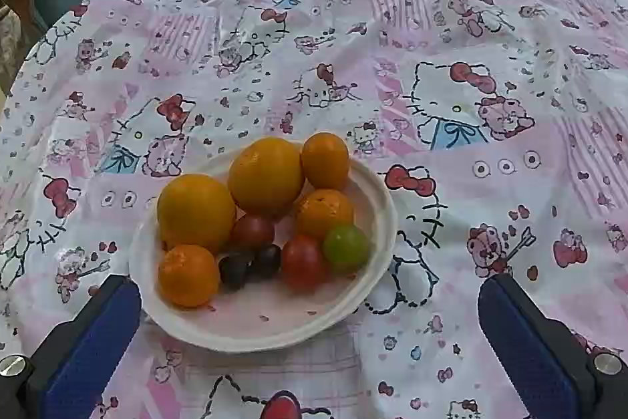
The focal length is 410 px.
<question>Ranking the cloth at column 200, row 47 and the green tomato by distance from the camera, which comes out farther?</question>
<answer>cloth</answer>
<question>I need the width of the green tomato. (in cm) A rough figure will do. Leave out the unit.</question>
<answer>3</answer>
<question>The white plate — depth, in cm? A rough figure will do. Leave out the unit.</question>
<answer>26</answer>
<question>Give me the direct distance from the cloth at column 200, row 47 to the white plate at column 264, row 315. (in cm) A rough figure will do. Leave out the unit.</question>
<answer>41</answer>
